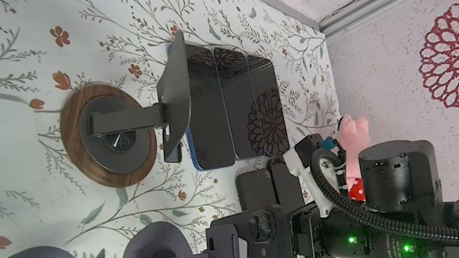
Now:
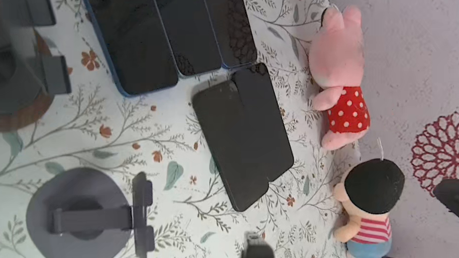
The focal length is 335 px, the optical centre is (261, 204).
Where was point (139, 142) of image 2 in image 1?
[204, 207]
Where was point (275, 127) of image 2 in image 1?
[298, 205]
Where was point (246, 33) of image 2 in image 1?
[282, 130]
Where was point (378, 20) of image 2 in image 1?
[379, 129]
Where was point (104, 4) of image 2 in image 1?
[192, 102]
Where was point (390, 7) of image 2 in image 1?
[389, 120]
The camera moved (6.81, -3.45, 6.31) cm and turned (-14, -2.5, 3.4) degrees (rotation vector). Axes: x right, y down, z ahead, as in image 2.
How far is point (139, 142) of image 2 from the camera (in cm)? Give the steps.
Match in image 1: (204, 207)
Lens distortion: small
With the camera's turn undone = (204, 207) rotated by (14, 2.5, -3.4) degrees = (215, 127)
Disparity in x = 215 - 139 = 76 px
Pixels from centre = 215 - 261 = -46 px
Depth = (focal length * move right - pixels from centre * move ahead) / disparity = (335 * 6.81 - (-46) * 6.31) / 76 = (2281.35 - (-290.26)) / 76 = 2571.61 / 76 = 33.8 cm
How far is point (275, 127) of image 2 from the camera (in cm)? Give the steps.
Match in image 1: (298, 205)
Lens distortion: small, but non-square pixels can throw off triangulation
Depth ≈ 48.1 cm
